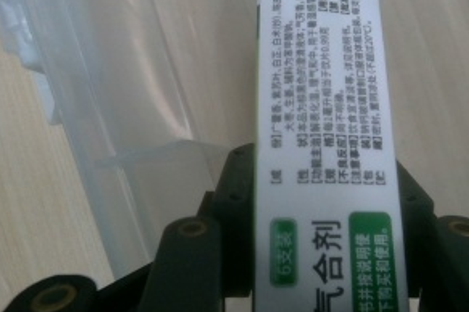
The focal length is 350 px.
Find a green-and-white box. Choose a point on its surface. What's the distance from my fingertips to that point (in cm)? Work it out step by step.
Where the fingertips would meet: at (301, 168), depth ≈ 11.2 cm
Green-and-white box: at (330, 251), depth ≈ 6.8 cm
Ahead = object depth − fingertip depth = 6.8 − 11.2 = -4.4 cm
Right of the fingertips ≈ 0.2 cm
Down from the fingertips ≈ 1.4 cm
Total distance = √(ahead² + right² + down²) = √((-4.4)² + 0.2² + 1.4²) = 4.6 cm
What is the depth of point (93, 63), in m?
0.189
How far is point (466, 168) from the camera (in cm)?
18.5
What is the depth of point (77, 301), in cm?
5.7
